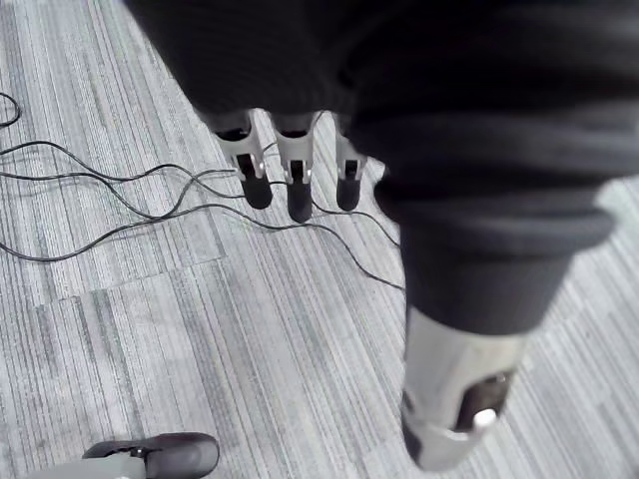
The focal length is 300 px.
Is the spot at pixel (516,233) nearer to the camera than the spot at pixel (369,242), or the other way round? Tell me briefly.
The spot at pixel (516,233), it seems.
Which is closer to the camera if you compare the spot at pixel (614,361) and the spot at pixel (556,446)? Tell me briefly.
Going with the spot at pixel (556,446).
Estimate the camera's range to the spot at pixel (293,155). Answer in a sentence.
It's 159mm away.
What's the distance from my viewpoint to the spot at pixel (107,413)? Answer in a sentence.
It's 478mm away.
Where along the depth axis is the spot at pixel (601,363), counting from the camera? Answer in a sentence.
The camera is 927mm from the spot at pixel (601,363).
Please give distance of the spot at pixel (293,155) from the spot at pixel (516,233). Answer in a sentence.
I get 129mm.
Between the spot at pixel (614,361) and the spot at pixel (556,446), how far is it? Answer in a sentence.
That's roughly 432mm.
